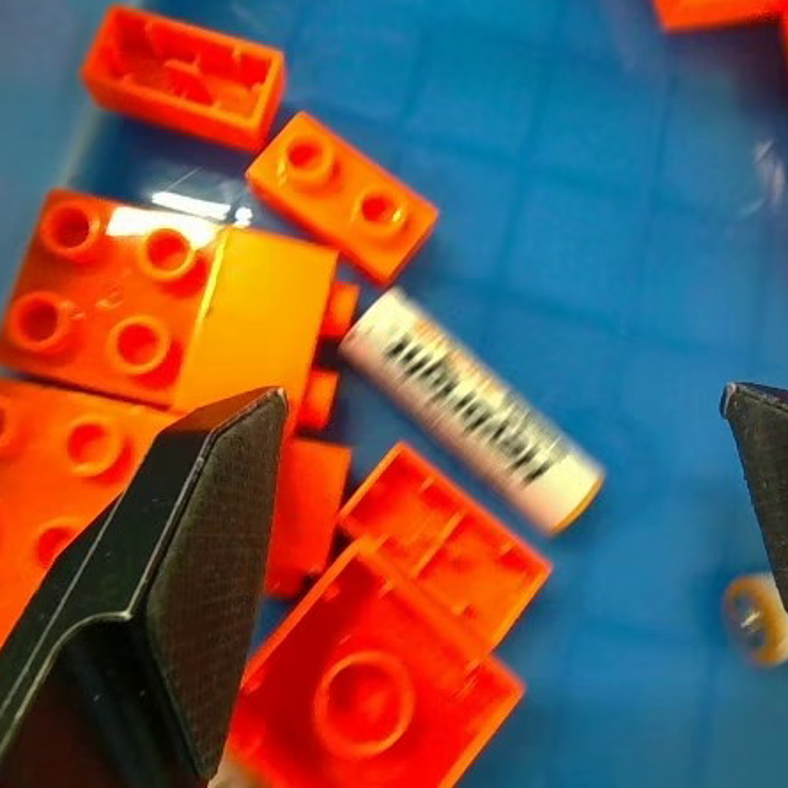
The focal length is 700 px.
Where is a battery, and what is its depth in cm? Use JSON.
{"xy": [470, 408], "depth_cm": 11.7}
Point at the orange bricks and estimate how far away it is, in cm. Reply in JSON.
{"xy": [176, 284], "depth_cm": 11.2}
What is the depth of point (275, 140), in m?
0.122
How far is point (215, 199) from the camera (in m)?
0.127
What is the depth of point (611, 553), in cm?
12.5
